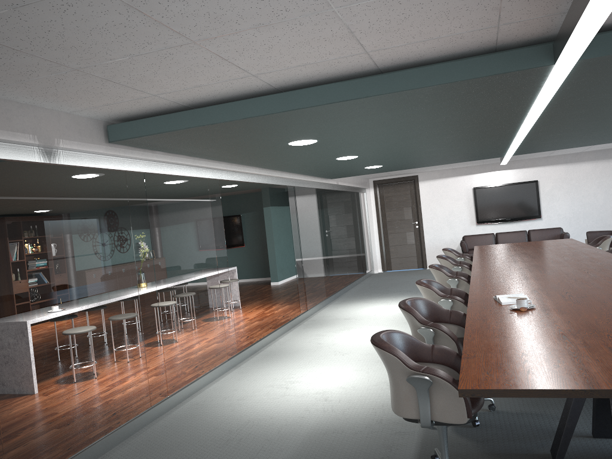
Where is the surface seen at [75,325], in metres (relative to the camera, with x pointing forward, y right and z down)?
(3.32, -1.45, 0.60)

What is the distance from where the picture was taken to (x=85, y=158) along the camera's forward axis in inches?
139

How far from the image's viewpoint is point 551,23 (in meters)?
2.56

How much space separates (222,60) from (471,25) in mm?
1204

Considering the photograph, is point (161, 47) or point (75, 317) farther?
point (75, 317)

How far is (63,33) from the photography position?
2.08 metres

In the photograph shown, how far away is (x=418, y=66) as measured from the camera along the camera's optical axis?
10.1 ft

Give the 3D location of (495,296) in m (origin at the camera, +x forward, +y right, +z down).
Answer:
(3.60, 1.28, 0.46)

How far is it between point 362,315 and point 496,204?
5.57m

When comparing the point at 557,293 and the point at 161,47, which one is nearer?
the point at 161,47

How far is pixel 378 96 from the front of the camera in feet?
9.99

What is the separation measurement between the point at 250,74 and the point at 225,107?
1.58ft

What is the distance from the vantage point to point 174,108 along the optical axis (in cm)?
349

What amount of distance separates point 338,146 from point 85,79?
107 inches

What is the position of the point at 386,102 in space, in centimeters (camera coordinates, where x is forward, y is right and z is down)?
(323, 49, -77)

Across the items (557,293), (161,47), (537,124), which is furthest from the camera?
(537,124)

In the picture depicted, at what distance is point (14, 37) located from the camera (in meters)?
2.06

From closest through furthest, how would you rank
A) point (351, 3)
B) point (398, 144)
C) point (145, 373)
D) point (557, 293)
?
point (351, 3)
point (557, 293)
point (145, 373)
point (398, 144)

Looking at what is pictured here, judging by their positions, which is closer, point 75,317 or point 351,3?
point 351,3

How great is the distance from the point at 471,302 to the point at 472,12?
6.33 feet

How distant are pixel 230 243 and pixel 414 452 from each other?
10785mm

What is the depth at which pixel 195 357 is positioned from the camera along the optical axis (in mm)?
4618

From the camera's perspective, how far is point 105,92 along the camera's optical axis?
117 inches
